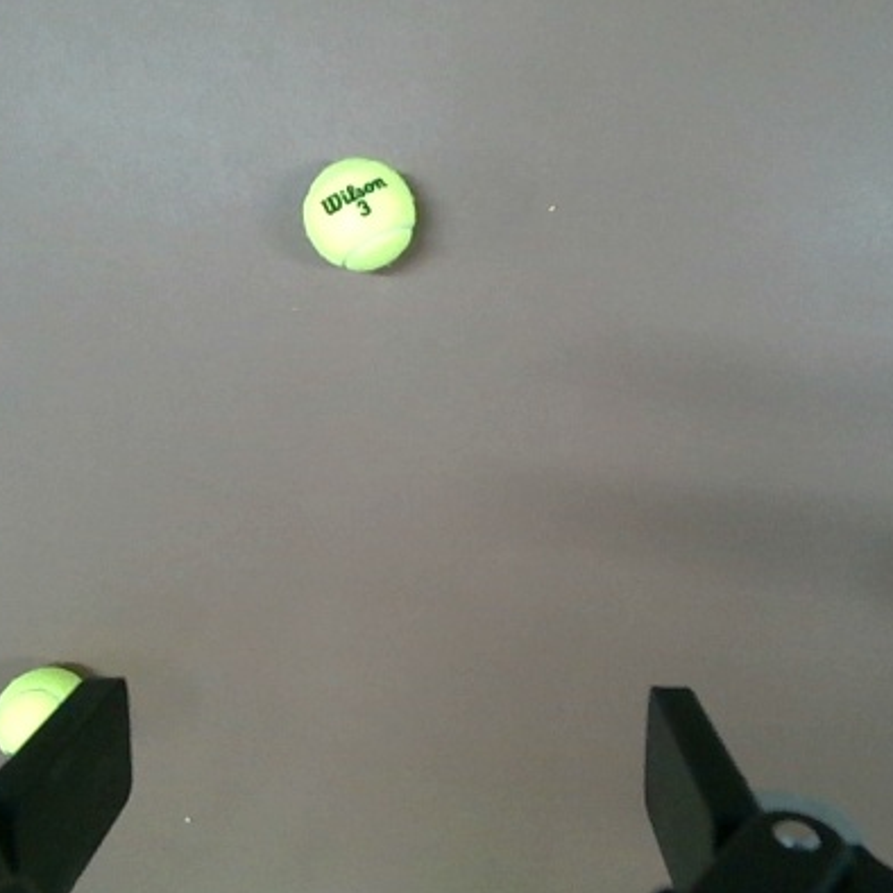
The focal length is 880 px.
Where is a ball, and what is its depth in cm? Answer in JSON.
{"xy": [359, 211], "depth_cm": 52.1}
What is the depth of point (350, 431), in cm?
61.1
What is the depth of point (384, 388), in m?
0.60
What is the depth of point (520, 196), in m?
0.58
